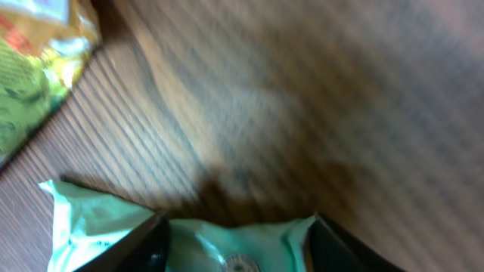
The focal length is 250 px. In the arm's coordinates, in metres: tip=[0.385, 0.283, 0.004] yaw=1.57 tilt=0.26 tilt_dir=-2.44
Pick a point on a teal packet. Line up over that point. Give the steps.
Teal packet: pixel (182, 245)
Going straight down, the gripper lands at: (239, 225)
Offset right in the picture ≈ -0.019 m
Offset up in the picture ≈ -0.004 m
Picture right, in the arm's axes = (cos(yaw), sin(yaw)) = (cos(1.57), sin(1.57)) = (0.001, 1.000)
Picture up, in the arm's axes = (-sin(yaw), cos(yaw)) = (-1.000, 0.001)
Move = offset right × picture right + offset up × picture up = -0.019 × (0.001, 1.000) + (-0.004) × (-1.000, 0.001) = (0.004, -0.019) m
New position = tip + move = (0.385, 0.283) + (0.004, -0.019) = (0.389, 0.264) m
Length of the move = √(0.004² + (-0.019)²) = 0.019 m
Lined up already (within 0.02 m)? 0.019 < 0.02, so yes
